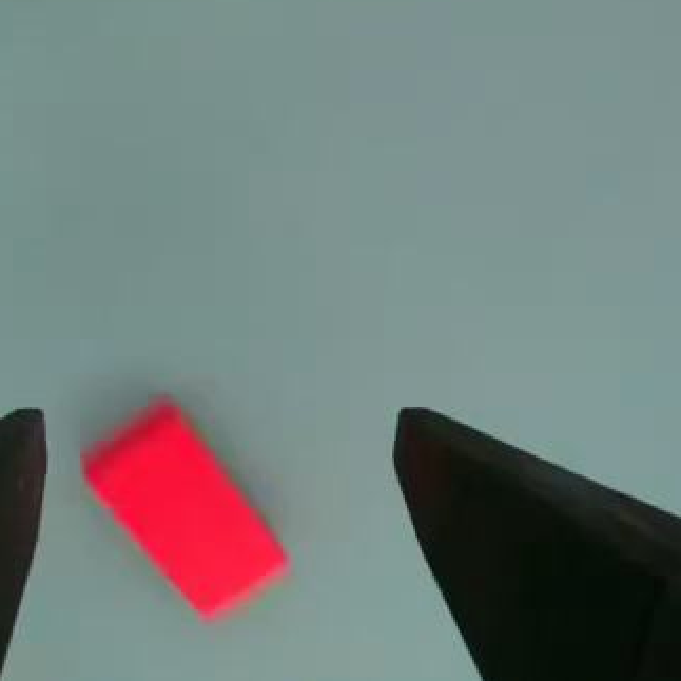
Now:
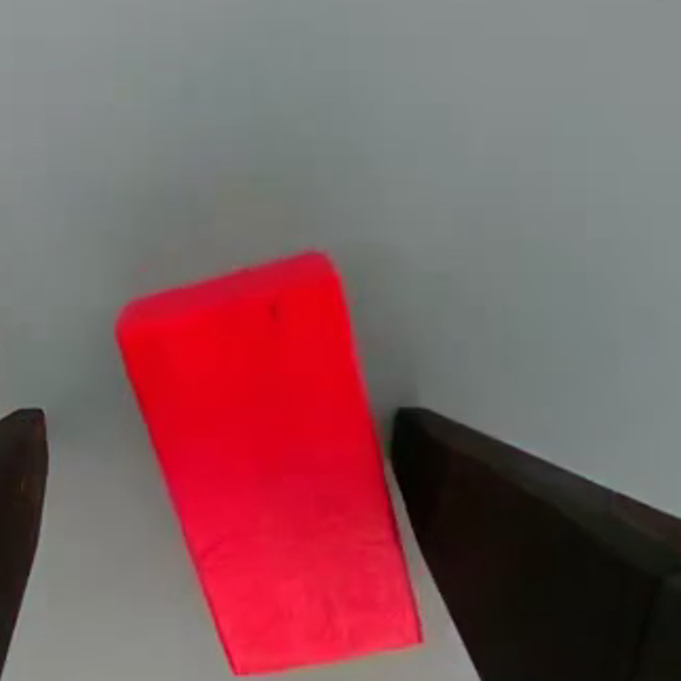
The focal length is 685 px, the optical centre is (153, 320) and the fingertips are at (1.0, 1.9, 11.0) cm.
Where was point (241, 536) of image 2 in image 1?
[181, 544]
